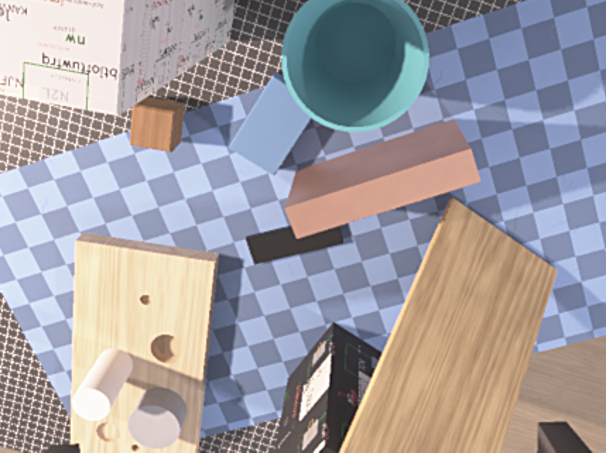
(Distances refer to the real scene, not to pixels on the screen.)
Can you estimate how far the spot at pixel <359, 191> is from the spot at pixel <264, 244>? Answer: 13 centimeters.
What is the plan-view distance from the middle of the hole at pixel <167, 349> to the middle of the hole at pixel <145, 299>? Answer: 5 centimeters.
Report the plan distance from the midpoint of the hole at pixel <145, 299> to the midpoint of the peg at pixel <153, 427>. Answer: 11 centimeters.
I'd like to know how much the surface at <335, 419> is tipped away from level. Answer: 90°.
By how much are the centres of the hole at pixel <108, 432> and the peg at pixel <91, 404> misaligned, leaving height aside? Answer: 7 centimeters.
